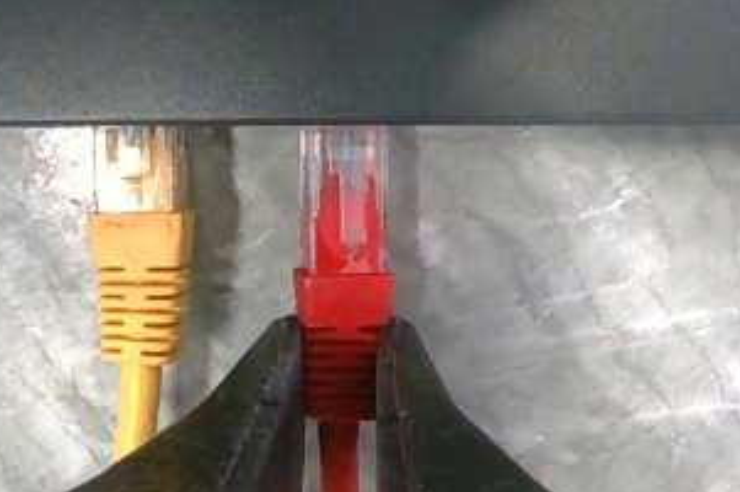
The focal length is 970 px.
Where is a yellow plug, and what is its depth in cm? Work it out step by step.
Pixel: (141, 227)
Opposite edges: (99, 292), (185, 292)
Span in the image = 185 − 99 = 86 px
Real span ≈ 1.2 cm
Distance from the camera = focal length × real span ÷ span in the image = 970 × 1.2 ÷ 86 = 13.5 cm
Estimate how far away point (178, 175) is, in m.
0.137
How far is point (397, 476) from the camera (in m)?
0.088
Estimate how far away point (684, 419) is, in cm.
15.3
